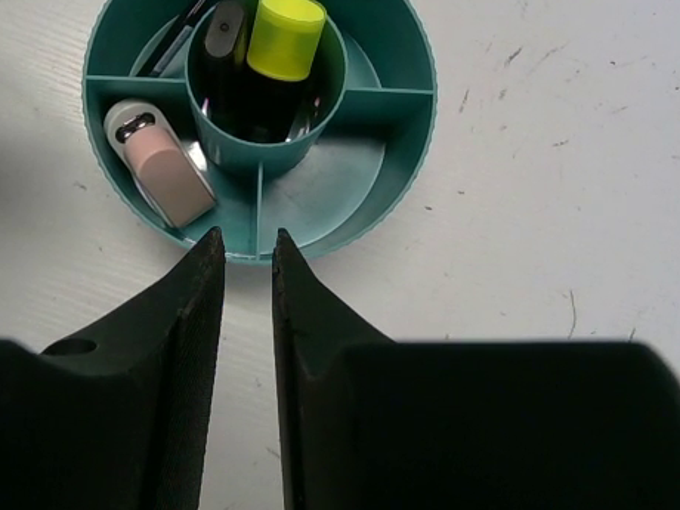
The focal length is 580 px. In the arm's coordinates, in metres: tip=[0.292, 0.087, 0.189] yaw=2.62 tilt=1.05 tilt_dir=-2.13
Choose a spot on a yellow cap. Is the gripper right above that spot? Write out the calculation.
Yellow cap: at (290, 19)
Going straight down, the gripper lands at: (239, 258)
Gap right in the image ≈ 0.016 m
Gap up in the image ≈ 0.083 m
Image right, in the arm's axes = (cos(yaw), sin(yaw)) = (cos(2.62), sin(2.62)) = (-0.867, 0.498)
Image up, in the arm's axes = (-sin(yaw), cos(yaw)) = (-0.498, -0.867)
Move = gap right × image right + gap up × image up = 0.016 × (-0.867, 0.498) + 0.083 × (-0.498, -0.867) = (-0.055, -0.064) m
Target = tip + move = (0.292, 0.087) + (-0.055, -0.064) = (0.237, 0.023) m
Distance to move = √((-0.055)² + (-0.064)²) = 0.084 m
Lined up (within 0.02 m)? 0.084 ≥ 0.02, so no
